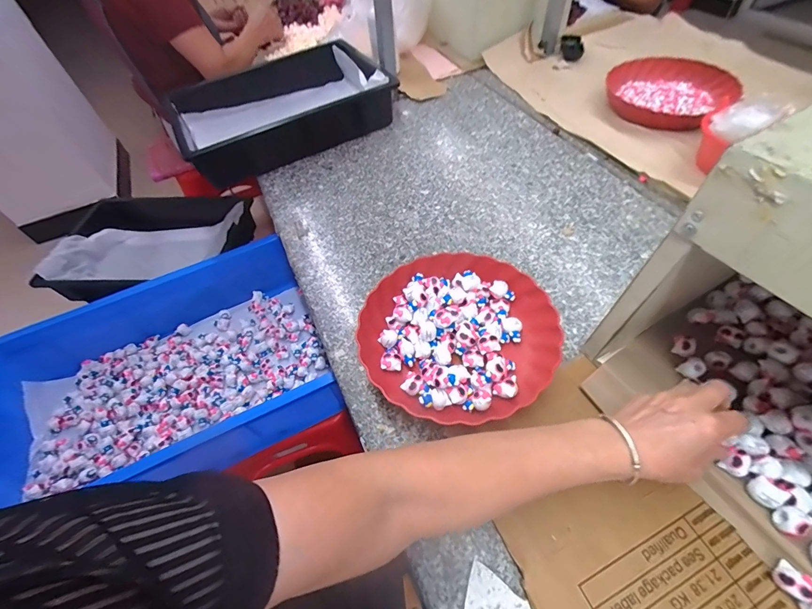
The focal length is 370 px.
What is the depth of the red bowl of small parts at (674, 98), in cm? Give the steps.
Endpoints: (606, 94), (742, 94)
Real span: about 28.5 cm
Span in pixels = 742 - 606 = 136 px
Distance = focal length * real span / span in pixels = 370 * 28.5 / 136 = 77.5 cm
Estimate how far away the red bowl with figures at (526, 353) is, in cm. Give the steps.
Endpoints: (355, 339), (563, 339)
Real span: about 27.1 cm
Span in pixels = 563 - 355 = 208 px
Distance = focal length * real span / span in pixels = 370 * 27.1 / 208 = 48.2 cm
